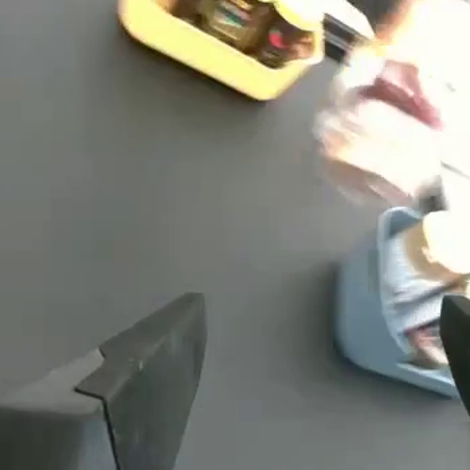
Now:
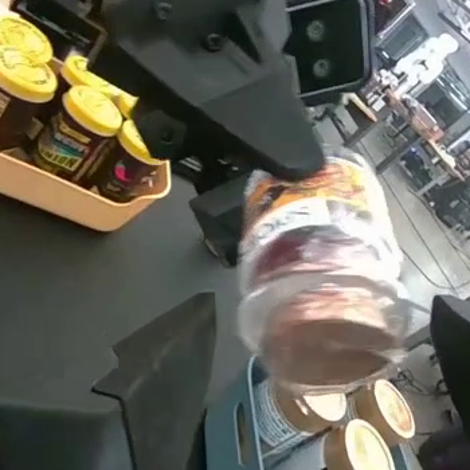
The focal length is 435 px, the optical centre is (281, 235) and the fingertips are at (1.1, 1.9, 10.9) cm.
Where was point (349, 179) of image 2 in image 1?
out of view
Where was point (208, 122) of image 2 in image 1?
out of view
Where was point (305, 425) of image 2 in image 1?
[431, 273]
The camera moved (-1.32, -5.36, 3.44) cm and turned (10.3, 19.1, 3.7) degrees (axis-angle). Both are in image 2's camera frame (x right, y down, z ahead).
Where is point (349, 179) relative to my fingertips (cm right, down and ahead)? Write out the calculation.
In image 1: out of view, so can't triangulate
Depth by eye ≈ 12.1 cm
Right of the camera = (x - centre x) * depth / focal length = (349 - 281) * 12.1 / 435 = 1.9 cm
Down from the camera = (y - centre y) * depth / focal length = (179 - 235) * 12.1 / 435 = -1.6 cm
From the fingertips = (right, down, depth) - fingertips = (1.9, -1.6, 12.1) - (1.1, 1.9, 10.9) = (0.8, -3.5, 1.2) cm
If I closed now, would that point be between the fingertips? no
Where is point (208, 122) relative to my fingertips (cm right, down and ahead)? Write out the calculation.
In image 1: out of view, so can't triangulate
Depth by eye ≈ 13.0 cm
Right of the camera = (x - centre x) * depth / focal length = (208 - 281) * 13.0 / 435 = -2.2 cm
Down from the camera = (y - centre y) * depth / focal length = (122 - 235) * 13.0 / 435 = -3.4 cm
From the fingertips = (right, down, depth) - fingertips = (-2.2, -3.4, 13.0) - (1.1, 1.9, 10.9) = (-3.3, -5.3, 2.1) cm
If I closed now, would that point be between the fingertips? no
